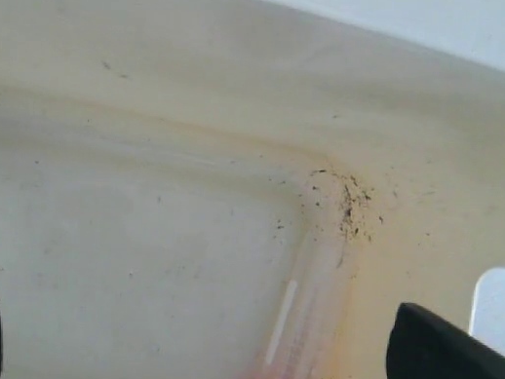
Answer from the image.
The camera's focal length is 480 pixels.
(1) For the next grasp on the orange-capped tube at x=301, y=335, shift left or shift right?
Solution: right
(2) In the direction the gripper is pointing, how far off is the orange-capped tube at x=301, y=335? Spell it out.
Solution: eleven centimetres
